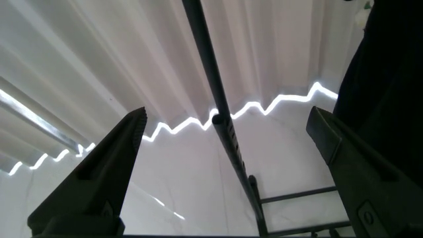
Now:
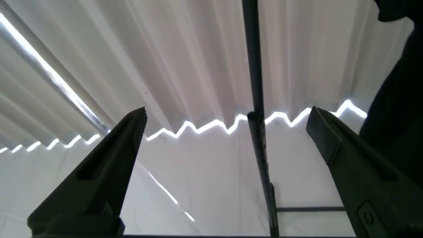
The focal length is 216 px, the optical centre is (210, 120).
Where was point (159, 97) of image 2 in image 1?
[126, 102]
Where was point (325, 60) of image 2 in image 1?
[290, 45]
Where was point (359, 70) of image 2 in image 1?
[324, 51]
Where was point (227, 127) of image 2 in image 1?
[202, 124]
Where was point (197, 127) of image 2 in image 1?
[171, 128]
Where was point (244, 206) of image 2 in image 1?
[229, 202]
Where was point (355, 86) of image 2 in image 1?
[322, 69]
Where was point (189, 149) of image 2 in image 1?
[166, 152]
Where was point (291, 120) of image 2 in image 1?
[264, 108]
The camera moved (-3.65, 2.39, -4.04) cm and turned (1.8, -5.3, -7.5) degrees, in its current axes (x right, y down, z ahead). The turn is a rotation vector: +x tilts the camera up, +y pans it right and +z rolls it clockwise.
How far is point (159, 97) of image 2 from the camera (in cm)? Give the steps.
In image 1: (126, 102)
Lens distortion: small
Without the rotation = (126, 102) rotated by (-1.8, 5.3, 7.5) degrees = (151, 100)
Disparity in x = 151 - 159 = -8 px, too small to triangulate
Depth by eye ≈ 127.3 cm
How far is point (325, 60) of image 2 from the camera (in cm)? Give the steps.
In image 1: (290, 45)
Lens distortion: small
Without the rotation = (290, 45) rotated by (-1.8, 5.3, 7.5) degrees = (322, 62)
Disparity in x = 322 - 325 = -3 px, too small to triangulate
Depth by eye ≈ 102.1 cm
